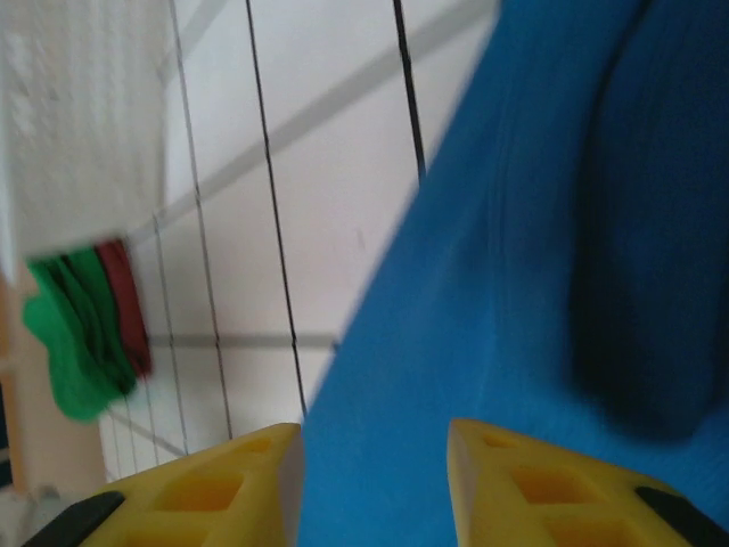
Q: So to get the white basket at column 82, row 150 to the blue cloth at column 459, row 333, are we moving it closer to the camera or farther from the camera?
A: Closer
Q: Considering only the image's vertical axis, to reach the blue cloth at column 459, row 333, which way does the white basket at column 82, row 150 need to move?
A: Down
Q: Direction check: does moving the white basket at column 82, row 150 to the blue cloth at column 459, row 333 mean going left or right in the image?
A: Right
